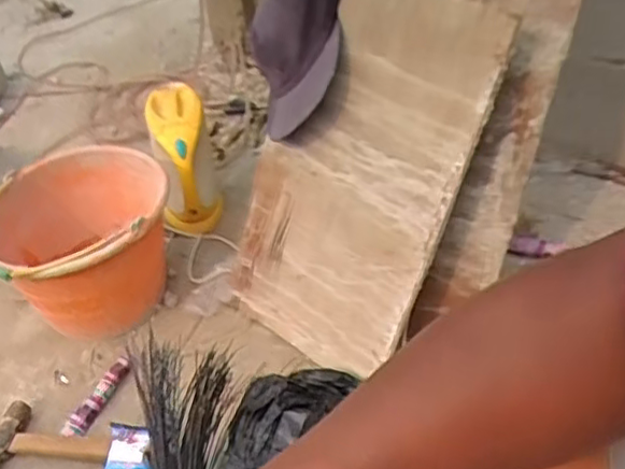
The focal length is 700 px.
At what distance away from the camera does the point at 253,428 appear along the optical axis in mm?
954

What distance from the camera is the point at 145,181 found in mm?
1225

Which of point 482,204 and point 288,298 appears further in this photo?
point 288,298

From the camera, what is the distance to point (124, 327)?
3.816ft

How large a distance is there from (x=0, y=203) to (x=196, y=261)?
36.5cm

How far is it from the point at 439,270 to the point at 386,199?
150 millimetres

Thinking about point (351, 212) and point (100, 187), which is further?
point (100, 187)

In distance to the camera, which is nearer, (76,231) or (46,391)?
(46,391)

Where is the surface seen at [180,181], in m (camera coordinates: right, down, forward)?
(-0.245, -0.099, 1.286)

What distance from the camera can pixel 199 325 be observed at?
3.881 feet

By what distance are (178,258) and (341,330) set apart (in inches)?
15.61

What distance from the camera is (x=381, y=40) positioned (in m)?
0.912

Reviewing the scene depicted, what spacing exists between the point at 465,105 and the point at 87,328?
67.6 cm

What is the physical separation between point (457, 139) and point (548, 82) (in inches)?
5.17

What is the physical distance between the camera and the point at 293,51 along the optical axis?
95.0 cm

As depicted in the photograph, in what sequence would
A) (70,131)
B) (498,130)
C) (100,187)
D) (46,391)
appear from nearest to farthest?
(498,130) < (46,391) < (100,187) < (70,131)

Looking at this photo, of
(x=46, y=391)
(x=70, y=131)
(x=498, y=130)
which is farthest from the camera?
(x=70, y=131)

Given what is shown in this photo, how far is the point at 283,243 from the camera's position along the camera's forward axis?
3.604 ft

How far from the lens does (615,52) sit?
1195 mm

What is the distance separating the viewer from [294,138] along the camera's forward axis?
104.8cm

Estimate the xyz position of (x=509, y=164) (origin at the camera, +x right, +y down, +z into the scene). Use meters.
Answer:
(0.257, -0.092, 0.933)

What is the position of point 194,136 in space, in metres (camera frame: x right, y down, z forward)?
(-0.218, -0.181, 1.280)

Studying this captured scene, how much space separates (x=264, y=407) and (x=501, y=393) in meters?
0.681
